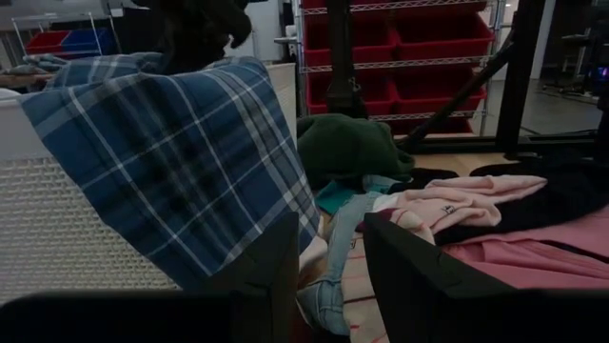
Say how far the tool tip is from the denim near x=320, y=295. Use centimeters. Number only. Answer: 16.0
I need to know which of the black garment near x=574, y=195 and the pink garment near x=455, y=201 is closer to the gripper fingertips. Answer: pink garment
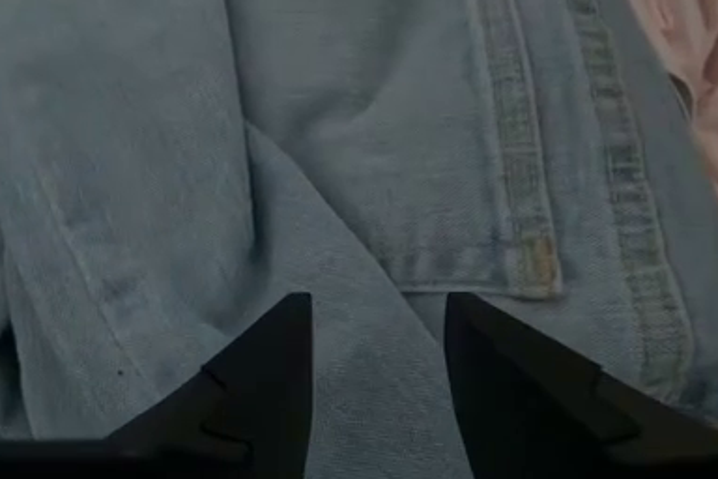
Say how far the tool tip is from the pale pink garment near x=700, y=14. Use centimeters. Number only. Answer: 17.4
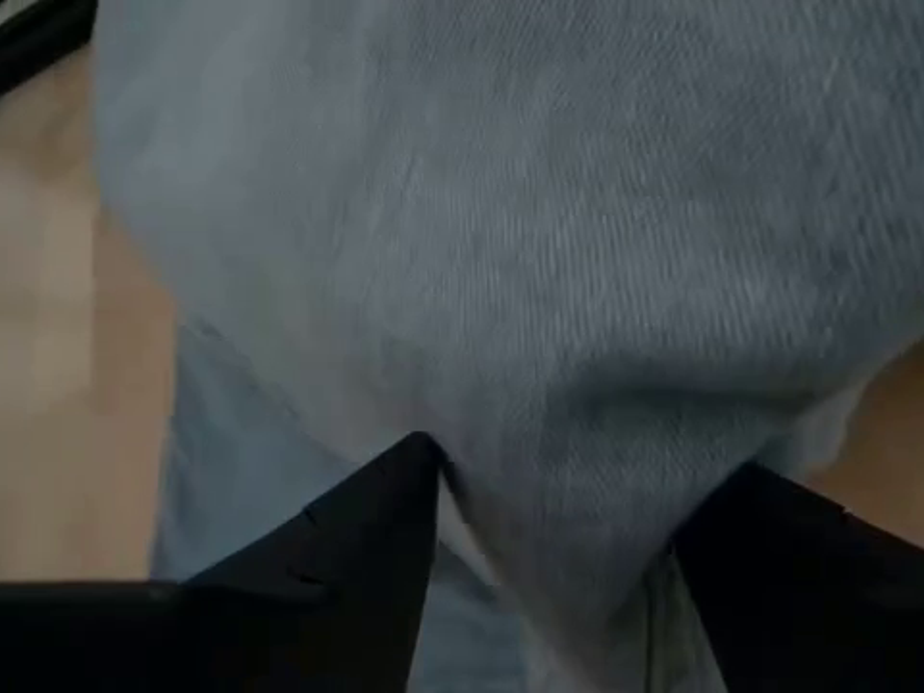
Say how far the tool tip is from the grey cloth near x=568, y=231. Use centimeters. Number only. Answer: 4.2
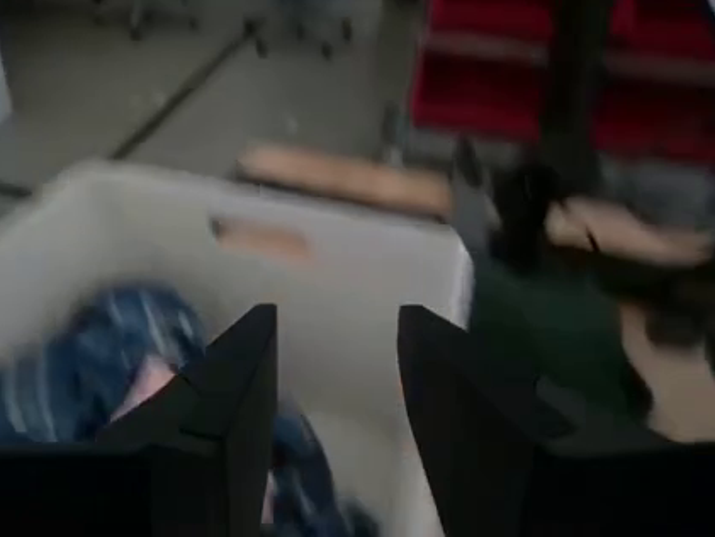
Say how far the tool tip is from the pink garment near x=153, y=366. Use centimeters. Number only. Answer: 26.7
